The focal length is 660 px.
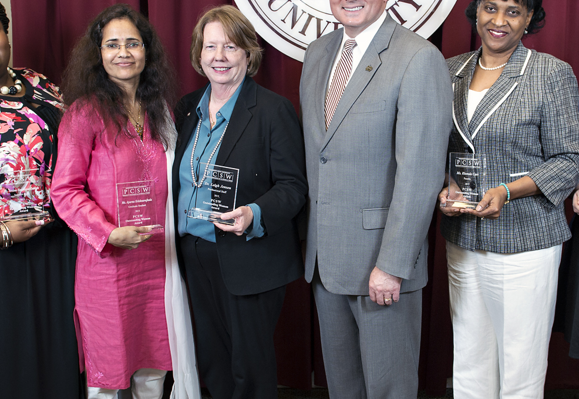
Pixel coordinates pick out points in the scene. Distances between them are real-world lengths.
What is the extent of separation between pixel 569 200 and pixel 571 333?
0.88 meters

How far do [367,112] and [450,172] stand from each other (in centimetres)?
31

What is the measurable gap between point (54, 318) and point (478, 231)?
136 centimetres

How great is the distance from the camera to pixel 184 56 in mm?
2739

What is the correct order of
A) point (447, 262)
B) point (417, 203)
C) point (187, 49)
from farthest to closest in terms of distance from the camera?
point (187, 49), point (447, 262), point (417, 203)

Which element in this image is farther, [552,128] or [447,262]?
[447,262]

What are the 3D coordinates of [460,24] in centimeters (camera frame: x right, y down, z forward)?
(70, -71, 264)

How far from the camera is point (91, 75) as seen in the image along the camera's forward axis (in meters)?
2.05

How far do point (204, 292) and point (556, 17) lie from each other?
5.80 feet

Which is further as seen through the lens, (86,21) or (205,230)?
(86,21)

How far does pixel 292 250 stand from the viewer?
6.88 ft

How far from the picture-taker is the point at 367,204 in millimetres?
1897

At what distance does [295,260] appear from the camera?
83.2 inches

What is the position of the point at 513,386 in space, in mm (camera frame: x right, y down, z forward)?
(690, 574, 1984)

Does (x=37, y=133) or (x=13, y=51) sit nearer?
(x=37, y=133)

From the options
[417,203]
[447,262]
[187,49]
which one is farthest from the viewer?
[187,49]

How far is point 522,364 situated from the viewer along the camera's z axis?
196 cm

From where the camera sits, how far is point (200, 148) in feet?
6.80

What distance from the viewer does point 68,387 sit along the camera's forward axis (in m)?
2.17

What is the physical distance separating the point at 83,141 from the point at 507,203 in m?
1.27

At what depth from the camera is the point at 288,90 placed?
2.75m

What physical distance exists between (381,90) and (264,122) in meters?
0.39

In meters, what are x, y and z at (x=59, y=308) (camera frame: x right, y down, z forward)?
(-0.73, 0.35, 2.13)
